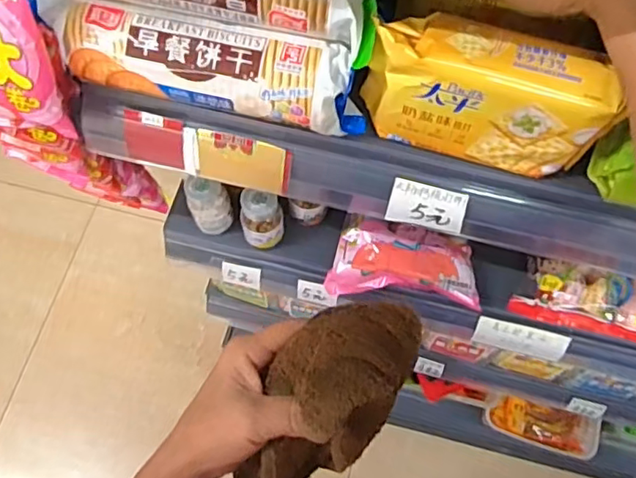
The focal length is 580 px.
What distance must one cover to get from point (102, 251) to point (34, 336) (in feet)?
0.77

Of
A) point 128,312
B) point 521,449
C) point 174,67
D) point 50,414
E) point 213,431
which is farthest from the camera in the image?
point 128,312

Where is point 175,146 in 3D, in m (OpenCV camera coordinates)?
(-0.102, -0.066, 0.416)

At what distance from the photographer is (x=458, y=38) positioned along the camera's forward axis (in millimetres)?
326

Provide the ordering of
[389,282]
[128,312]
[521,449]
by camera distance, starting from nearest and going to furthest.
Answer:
[389,282], [521,449], [128,312]

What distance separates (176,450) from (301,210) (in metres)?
0.34

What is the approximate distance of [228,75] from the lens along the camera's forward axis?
14.31 inches

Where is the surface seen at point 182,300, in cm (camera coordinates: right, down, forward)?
(-29.0, 13.1, 125.0)

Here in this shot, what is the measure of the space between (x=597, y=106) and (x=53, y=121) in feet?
1.08

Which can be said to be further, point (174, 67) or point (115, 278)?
point (115, 278)

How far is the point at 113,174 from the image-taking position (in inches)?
20.41

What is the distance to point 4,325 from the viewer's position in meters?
1.14

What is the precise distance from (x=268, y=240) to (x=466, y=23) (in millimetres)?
341

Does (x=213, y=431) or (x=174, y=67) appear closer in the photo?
(x=213, y=431)

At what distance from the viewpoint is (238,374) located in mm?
333

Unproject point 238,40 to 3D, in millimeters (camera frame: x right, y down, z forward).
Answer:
(-50, -124, 364)

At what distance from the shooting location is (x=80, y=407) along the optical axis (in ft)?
3.52

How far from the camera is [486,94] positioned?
0.33 m

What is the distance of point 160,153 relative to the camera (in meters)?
0.42

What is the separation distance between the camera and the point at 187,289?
4.154 feet

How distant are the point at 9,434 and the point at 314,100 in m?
0.95

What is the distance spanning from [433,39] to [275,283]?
41.4cm
